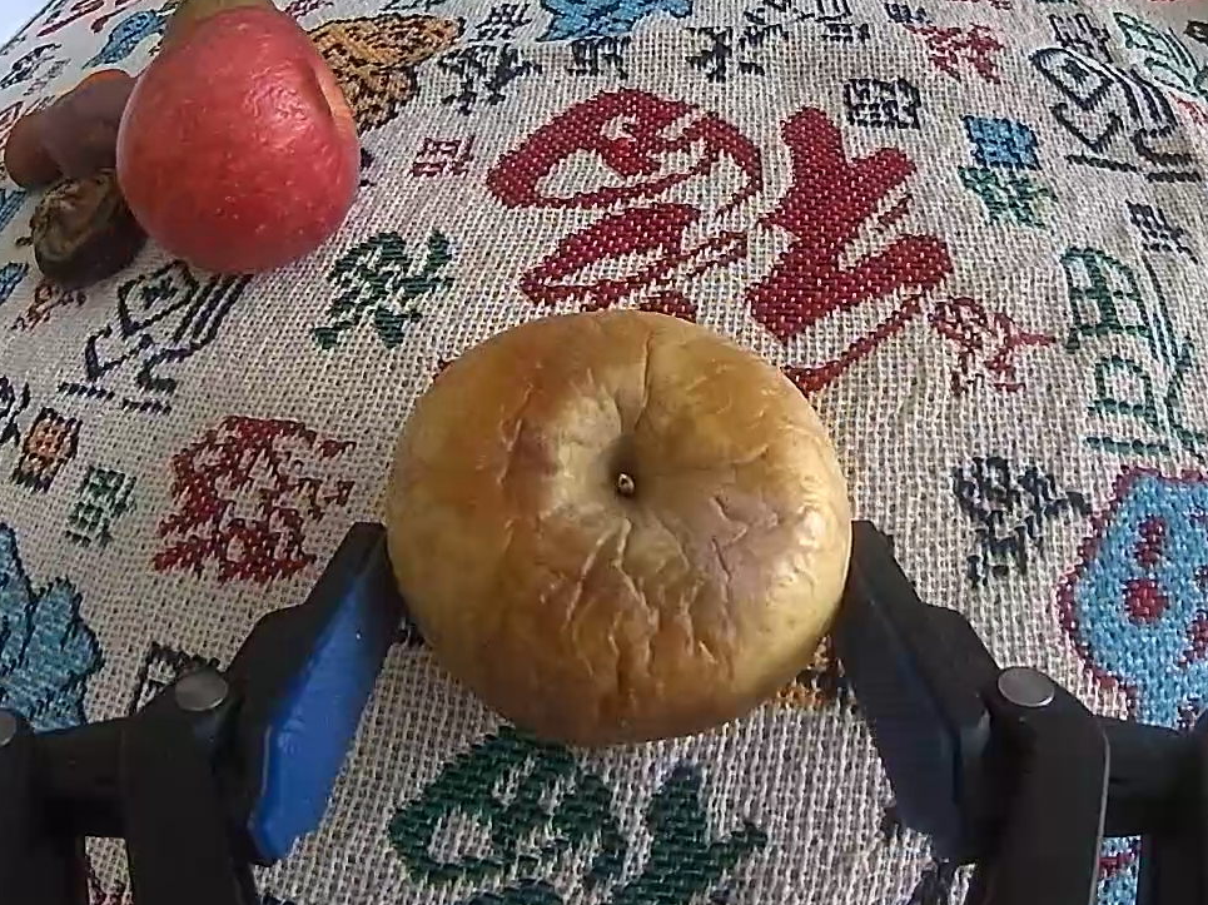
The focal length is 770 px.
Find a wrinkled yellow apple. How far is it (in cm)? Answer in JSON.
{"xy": [619, 525], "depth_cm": 9.1}
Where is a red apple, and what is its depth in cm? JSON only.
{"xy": [237, 159], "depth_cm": 15.5}
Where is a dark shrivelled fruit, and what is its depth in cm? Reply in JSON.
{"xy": [87, 230], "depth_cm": 19.2}
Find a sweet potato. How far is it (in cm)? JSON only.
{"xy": [68, 128], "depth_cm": 21.3}
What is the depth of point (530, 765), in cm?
11.5
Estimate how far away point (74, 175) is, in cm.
22.0
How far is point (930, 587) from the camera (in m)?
0.127
